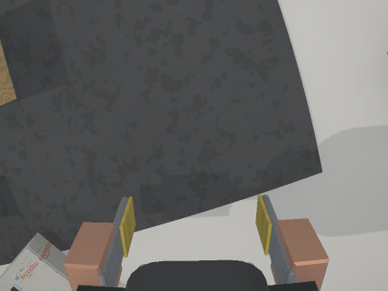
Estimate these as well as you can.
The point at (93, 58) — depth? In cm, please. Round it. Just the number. 16
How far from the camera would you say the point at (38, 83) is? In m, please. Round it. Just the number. 0.16
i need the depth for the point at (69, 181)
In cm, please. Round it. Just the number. 18
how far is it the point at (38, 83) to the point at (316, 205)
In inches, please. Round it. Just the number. 7
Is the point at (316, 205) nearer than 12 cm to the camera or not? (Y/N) N.
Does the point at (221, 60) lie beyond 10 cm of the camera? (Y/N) Y.
